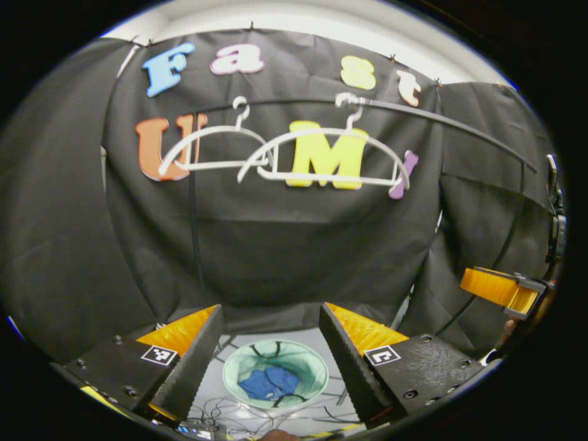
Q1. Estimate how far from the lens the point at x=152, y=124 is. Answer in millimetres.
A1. About 496 millimetres

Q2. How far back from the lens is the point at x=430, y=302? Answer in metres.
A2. About 0.900 metres

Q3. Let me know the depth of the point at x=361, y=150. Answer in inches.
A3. About 27.4 inches

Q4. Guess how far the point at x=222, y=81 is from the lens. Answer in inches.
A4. About 20.2 inches

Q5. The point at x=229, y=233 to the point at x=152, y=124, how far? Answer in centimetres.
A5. About 58.5 centimetres

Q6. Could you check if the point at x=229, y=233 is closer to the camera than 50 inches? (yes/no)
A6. Yes

